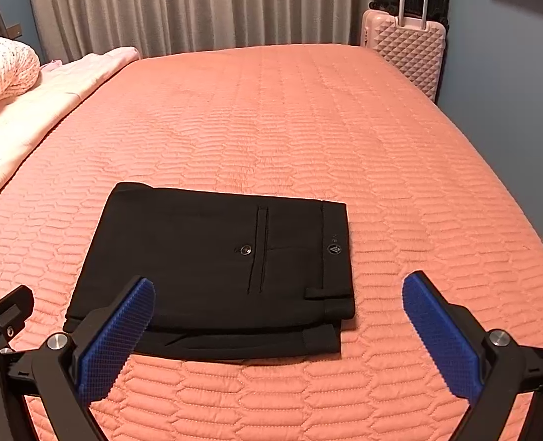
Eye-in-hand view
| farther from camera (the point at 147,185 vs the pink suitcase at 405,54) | the pink suitcase at 405,54 |
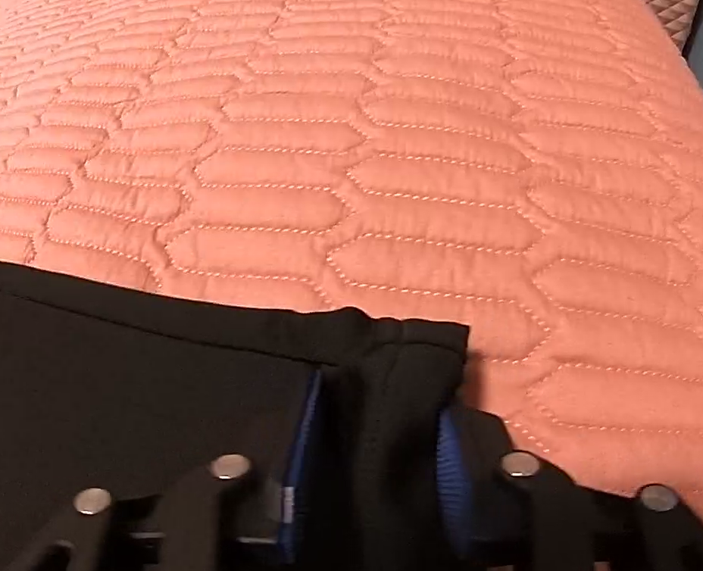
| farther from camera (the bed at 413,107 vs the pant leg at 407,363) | the bed |
